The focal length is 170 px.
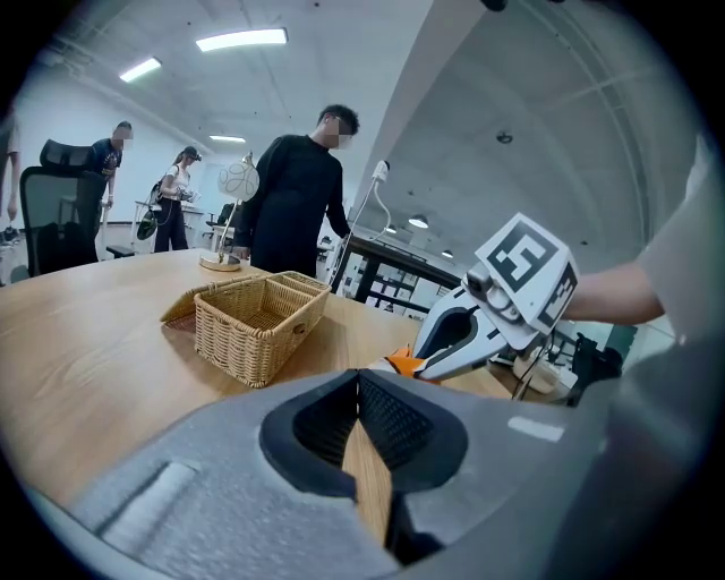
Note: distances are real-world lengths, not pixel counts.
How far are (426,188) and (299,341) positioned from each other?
5314mm

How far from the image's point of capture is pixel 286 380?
0.724ft

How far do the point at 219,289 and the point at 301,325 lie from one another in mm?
141

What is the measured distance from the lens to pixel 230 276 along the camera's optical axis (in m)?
0.481

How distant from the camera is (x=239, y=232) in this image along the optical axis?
2.530ft

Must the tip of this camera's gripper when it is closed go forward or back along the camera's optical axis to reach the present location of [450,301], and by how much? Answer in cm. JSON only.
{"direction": "forward", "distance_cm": 8.3}

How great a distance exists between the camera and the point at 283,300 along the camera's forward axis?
34.3 centimetres

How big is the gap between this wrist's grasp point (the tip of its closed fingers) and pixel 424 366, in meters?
0.097

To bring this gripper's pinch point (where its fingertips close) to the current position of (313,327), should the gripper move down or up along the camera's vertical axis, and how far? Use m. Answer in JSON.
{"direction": "down", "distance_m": 0.044}

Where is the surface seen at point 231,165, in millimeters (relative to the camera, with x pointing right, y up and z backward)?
(-370, 355, -371)

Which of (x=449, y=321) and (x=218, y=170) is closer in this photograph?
(x=449, y=321)

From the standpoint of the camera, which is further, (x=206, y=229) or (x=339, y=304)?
(x=206, y=229)

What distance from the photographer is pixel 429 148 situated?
9.140ft

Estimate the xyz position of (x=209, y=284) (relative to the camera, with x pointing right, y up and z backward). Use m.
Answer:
(-0.211, 0.003, -0.198)

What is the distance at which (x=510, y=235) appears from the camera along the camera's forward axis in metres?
0.125

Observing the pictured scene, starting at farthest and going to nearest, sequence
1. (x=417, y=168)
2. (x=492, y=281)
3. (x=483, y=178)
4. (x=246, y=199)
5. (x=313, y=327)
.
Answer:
(x=417, y=168) → (x=483, y=178) → (x=246, y=199) → (x=313, y=327) → (x=492, y=281)

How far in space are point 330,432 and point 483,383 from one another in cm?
51.7

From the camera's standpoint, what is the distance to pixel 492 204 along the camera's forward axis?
368.0cm

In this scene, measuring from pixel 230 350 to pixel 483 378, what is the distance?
1.999ft

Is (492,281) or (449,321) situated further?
(449,321)

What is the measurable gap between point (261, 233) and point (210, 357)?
0.794 m

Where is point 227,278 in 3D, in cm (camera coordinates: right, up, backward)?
(-40.9, 2.7, -46.0)

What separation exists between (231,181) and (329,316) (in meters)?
0.493

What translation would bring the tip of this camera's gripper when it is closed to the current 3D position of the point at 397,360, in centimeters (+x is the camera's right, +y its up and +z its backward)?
(3.4, -2.7, -6.4)

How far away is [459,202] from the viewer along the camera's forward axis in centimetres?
428.2

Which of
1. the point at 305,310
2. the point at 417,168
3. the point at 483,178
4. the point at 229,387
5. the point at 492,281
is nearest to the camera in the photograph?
the point at 492,281

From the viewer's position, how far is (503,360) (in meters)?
0.570
